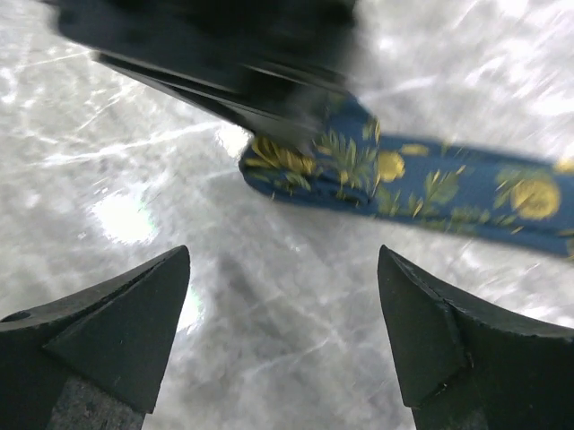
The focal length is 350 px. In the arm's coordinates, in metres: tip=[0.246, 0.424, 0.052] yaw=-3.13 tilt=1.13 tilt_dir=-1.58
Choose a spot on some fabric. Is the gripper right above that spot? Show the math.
Fabric: at (439, 185)
Spot straight below the gripper: (281, 266)
Offset right in the image ≈ 0.082 m
Offset up in the image ≈ 0.041 m
Image right, in the arm's axes = (cos(yaw), sin(yaw)) = (cos(-3.13), sin(-3.13)) = (-1.000, -0.012)
Image up, in the arm's axes = (-sin(yaw), cos(yaw)) = (0.012, -1.000)
Move = offset right × image right + offset up × image up = 0.082 × (-1.000, -0.012) + 0.041 × (0.012, -1.000) = (-0.082, -0.042) m
New position = tip + move = (0.246, 0.424) + (-0.082, -0.042) = (0.164, 0.382) m
Distance to move = √((-0.082)² + (-0.042)²) = 0.092 m
Lined up (within 0.02 m)? 0.092 ≥ 0.02, so no
